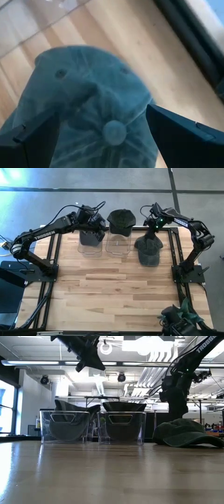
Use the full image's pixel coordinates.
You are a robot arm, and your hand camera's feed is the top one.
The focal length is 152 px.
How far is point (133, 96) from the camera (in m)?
0.124
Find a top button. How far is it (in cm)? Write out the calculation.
Location: (114, 131)
Opposite edges: (106, 124), (123, 141)
Apparent size = sqrt((123 - 106)**2 + (141 - 124)**2) = 24 px
Physical size ~ 1.8 cm
Depth = focal length * physical size / apparent size = 152 * 1.8 / 24 = 11.4 cm
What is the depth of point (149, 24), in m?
0.186
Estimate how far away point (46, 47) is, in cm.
21.9
